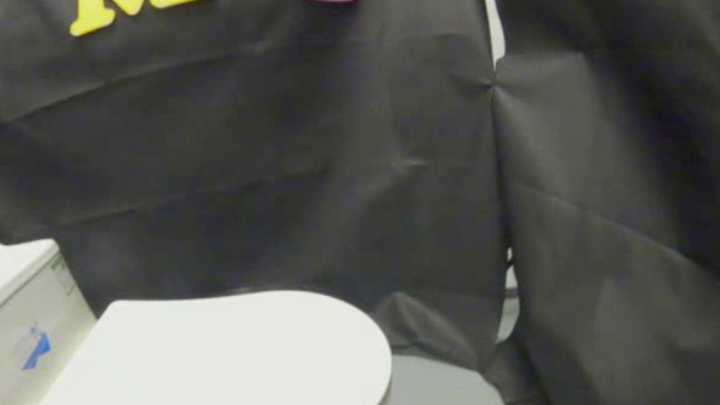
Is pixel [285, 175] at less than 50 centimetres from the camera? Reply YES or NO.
NO.

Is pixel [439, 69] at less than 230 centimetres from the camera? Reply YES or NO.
YES.

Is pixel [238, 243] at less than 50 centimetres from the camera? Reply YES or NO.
NO.

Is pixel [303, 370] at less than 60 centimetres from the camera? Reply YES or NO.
YES.

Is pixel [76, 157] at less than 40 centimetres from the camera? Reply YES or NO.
NO.

